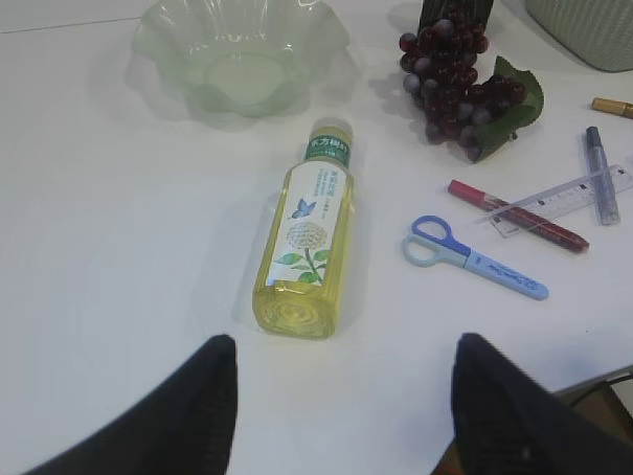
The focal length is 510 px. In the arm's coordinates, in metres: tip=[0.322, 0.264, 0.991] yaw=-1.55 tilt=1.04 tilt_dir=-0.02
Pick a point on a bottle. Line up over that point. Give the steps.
Bottle: at (303, 266)
Going straight down, the gripper lands: below the image
Gap right in the image ≈ -0.013 m
Gap up in the image ≈ 0.149 m
Image right, in the arm's axes = (cos(yaw), sin(yaw)) = (cos(-1.55), sin(-1.55)) = (0.021, -1.000)
Image up, in the arm's axes = (-sin(yaw), cos(yaw)) = (1.000, 0.021)
Move = gap right × image right + gap up × image up = -0.013 × (0.021, -1.000) + 0.149 × (1.000, 0.021) = (0.149, 0.016) m
Goal = tip + move = (0.322, 0.264) + (0.149, 0.016) = (0.471, 0.280) m
Distance to move = √(0.149² + 0.016²) = 0.150 m
Lined up before the move (within 0.02 m)? 0.150 ≥ 0.02, so no
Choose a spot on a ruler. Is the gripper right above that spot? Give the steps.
Ruler: at (559, 201)
Going straight down, the gripper lands: below the image
Gap right in the image ≈ 0.216 m
Gap up in the image ≈ 0.267 m
Image right, in the arm's axes = (cos(yaw), sin(yaw)) = (cos(-1.55), sin(-1.55)) = (0.021, -1.000)
Image up, in the arm's axes = (-sin(yaw), cos(yaw)) = (1.000, 0.021)
Move = gap right × image right + gap up × image up = 0.216 × (0.021, -1.000) + 0.267 × (1.000, 0.021) = (0.272, -0.210) m
Goal = tip + move = (0.322, 0.264) + (0.272, -0.210) = (0.594, 0.054) m
Distance to move = √(0.272² + (-0.210)²) = 0.344 m
Lined up (within 0.02 m)? 0.344 ≥ 0.02, so no
